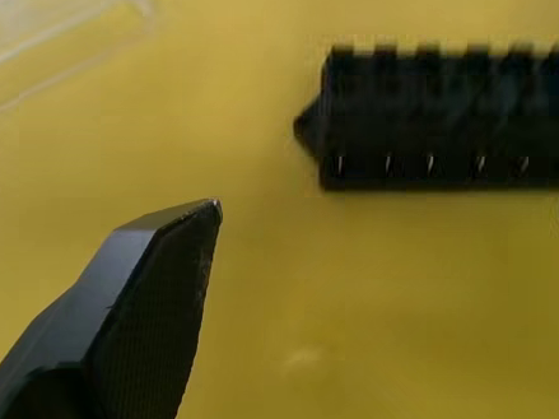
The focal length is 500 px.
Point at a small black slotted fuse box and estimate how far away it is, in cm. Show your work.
Position in the image: (425, 119)
Edge pixels: (444, 54), (445, 189)
Size in the image = √((445 − 444)² + (189 − 54)²) = 135 px
Actual size ≈ 4.8 cm
Distance = focal length × actual size ÷ size in the image = 500 × 4.8 ÷ 135 = 17.8 cm
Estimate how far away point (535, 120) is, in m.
0.164
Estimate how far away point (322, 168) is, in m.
0.173
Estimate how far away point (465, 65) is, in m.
0.177
